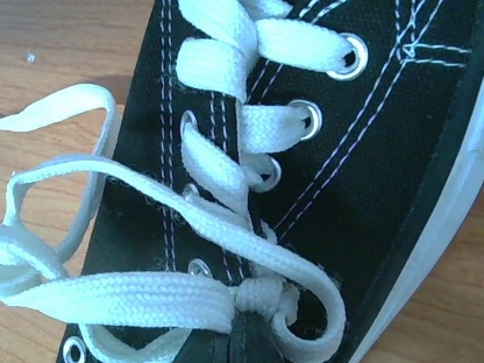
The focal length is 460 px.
What's the end-to-end length of the knot at (265, 296)?
1.3cm.
The knot at (265, 296) from the shoe at (333, 72), distance?
(A) 8.0cm
(B) 4.7cm
(B)
